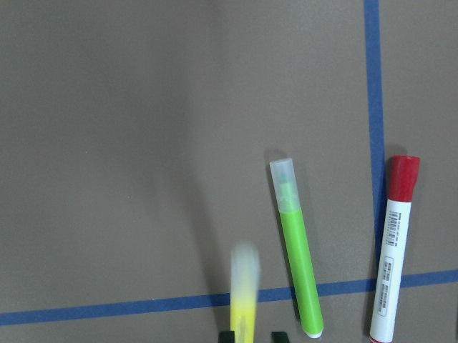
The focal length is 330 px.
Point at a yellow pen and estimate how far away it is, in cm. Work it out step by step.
Location: (243, 293)
Edge pixels: (231, 292), (258, 292)
Apparent size = 258 − 231 = 27 px
Physical size ≈ 2.0 cm
Depth = focal length × physical size / apparent size = 330 × 2.0 / 27 = 24.4 cm
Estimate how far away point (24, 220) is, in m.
0.237
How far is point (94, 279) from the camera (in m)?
0.245
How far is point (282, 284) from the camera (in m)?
0.250
